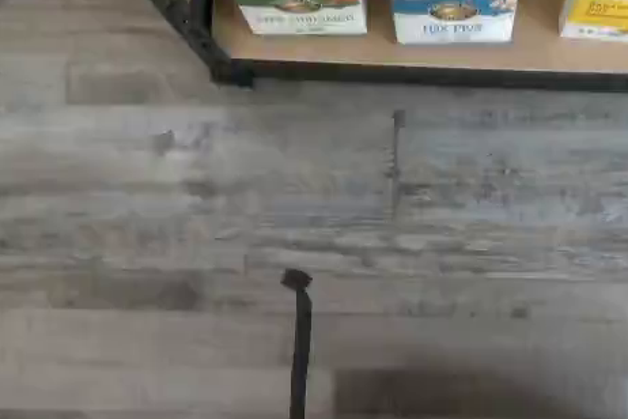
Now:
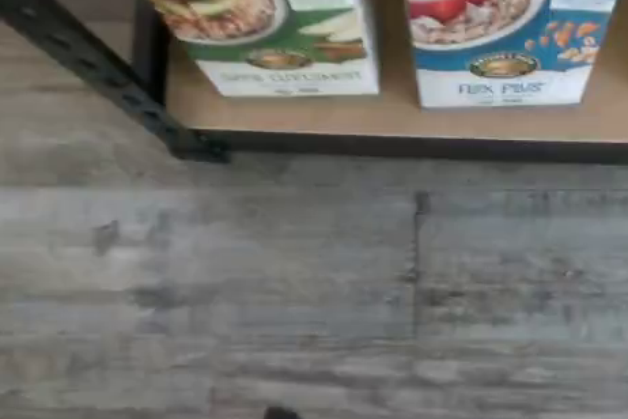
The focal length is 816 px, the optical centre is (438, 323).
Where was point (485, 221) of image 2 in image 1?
[446, 131]
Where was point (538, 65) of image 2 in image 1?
[477, 11]
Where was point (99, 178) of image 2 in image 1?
[158, 99]
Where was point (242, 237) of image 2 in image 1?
[266, 143]
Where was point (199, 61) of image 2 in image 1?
[241, 6]
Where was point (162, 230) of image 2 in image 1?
[205, 138]
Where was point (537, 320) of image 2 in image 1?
[484, 205]
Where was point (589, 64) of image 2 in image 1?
[512, 11]
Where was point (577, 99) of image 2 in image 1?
[507, 38]
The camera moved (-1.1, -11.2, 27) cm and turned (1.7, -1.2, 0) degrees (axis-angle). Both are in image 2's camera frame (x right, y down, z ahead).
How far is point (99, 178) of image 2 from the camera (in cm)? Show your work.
Match in image 1: (158, 99)
Lens distortion: small
Without the rotation = (158, 99) rotated by (-1.7, 1.2, 0) degrees = (179, 126)
Shift in x = 179 - 99 = 80 px
Pixels from centre = 179 - 438 = -259 px
Depth = (focal length × move right - pixels from centre × move ahead) / shift = (816 × (-1.1) - (-259) × 27) / 80 = (-897.6 - (-6993)) / 80 = 6095.4 / 80 = 76.2 cm
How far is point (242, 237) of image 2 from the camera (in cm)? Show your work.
Match in image 1: (266, 143)
Lens distortion: small
Without the rotation = (266, 143) rotated by (-1.7, 1.2, 0) degrees = (285, 169)
Shift in y = 169 - 237 = -68 px
Pixels from centre = 169 - 323 = -154 px
Depth = (focal length × move down - pixels from centre × move ahead) / shift = (816 × (-11.2) - (-154) × 27) / (-68) = (-9139.2 - (-4158)) / (-68) = -4981.2 / (-68) = 73.3 cm
